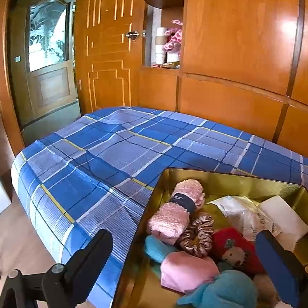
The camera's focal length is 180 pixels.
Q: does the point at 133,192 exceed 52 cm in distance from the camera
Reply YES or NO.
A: NO
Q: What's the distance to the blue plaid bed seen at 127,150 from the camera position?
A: 47.0 cm or so.
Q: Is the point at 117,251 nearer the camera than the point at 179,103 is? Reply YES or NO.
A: YES
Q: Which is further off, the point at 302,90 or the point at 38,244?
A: The point at 38,244 is deeper.
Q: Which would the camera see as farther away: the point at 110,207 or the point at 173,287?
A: The point at 110,207 is the farther one.
